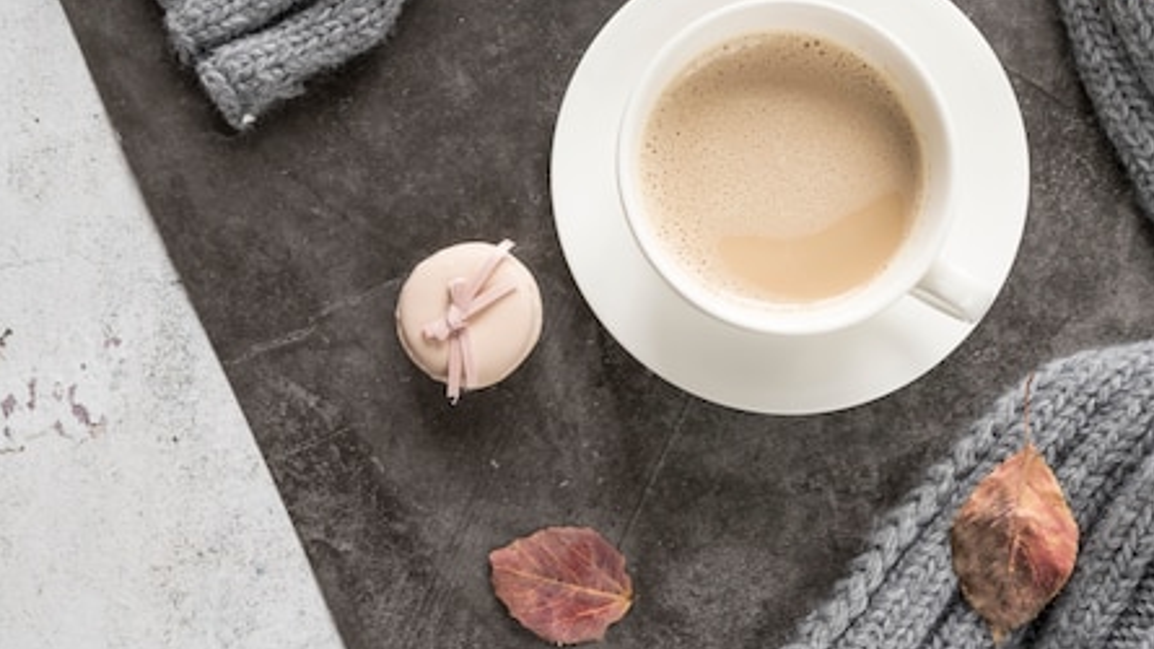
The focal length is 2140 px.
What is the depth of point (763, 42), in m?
0.641
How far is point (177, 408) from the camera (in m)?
0.700
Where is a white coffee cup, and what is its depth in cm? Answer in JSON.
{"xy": [924, 214], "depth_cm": 64.2}
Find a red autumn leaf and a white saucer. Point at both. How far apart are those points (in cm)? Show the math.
Red autumn leaf: pixel (1015, 543), depth ≈ 66.9 cm
White saucer: pixel (701, 333), depth ≈ 66.4 cm
Difference in the image plane ≈ 11.8 cm
Depth difference = 66.9 − 66.4 = 0.5 cm
Total distance = √(difference in the image plane² + depth difference²) = √(11.8² + 0.5²) = 11.8 cm
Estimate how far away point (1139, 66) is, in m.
0.674
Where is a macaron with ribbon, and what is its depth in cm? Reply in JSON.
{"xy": [470, 315], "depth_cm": 65.9}
